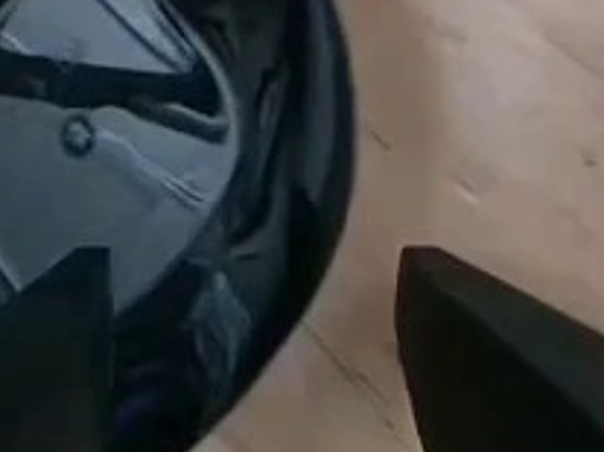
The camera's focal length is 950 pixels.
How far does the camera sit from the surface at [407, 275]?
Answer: I'd say 10.5cm.
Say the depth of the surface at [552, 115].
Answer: I'd say 11.1cm.
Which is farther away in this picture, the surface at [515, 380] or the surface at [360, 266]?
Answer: The surface at [360, 266] is further.
